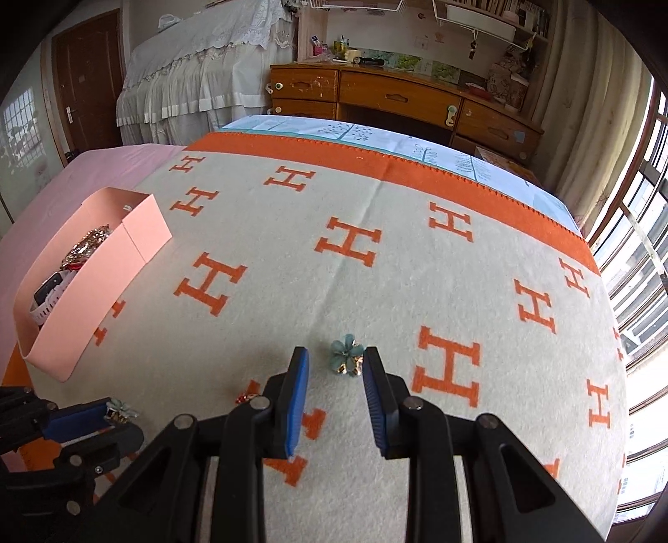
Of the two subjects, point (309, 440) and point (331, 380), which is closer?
point (309, 440)

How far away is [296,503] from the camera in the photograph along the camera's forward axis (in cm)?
9.3

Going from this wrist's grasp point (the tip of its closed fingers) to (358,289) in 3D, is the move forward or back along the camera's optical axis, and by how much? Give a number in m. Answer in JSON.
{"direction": "forward", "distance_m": 0.044}

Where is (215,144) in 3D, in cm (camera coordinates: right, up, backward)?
(-19.0, 22.8, -32.7)

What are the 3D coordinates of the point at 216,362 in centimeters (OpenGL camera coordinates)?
(-7.1, -4.5, -13.7)

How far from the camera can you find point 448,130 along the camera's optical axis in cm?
78.9

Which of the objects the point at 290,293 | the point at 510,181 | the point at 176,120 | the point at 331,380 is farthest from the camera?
the point at 176,120

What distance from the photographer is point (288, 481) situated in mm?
100

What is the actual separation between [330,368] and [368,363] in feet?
0.137

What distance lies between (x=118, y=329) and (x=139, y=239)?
7.5 centimetres

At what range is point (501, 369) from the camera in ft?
0.460

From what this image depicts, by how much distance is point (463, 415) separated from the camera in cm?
12.3

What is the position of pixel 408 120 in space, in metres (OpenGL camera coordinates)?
(0.303, 0.692, -0.859)

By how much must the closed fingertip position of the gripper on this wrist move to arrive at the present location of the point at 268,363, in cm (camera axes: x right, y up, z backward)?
(-3.9, -0.7, -1.0)

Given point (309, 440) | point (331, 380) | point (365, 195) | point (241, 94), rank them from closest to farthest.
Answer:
point (309, 440)
point (331, 380)
point (365, 195)
point (241, 94)

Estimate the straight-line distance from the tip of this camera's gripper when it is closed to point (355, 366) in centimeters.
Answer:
1.5

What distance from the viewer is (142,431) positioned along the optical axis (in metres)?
0.103

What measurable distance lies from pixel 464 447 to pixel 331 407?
78mm

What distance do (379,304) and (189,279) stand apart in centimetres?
14.1

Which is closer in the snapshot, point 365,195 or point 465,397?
point 465,397

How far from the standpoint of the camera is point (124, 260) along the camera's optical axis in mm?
154

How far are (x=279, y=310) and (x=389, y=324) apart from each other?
0.232 feet

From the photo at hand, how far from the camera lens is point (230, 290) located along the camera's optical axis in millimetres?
168

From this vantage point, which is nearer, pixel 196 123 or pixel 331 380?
pixel 331 380

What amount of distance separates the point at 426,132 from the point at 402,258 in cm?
97.1

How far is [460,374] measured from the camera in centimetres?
13.9

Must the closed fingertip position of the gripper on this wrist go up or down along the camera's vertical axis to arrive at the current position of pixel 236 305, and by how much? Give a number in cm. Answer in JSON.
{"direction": "up", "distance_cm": 2.5}
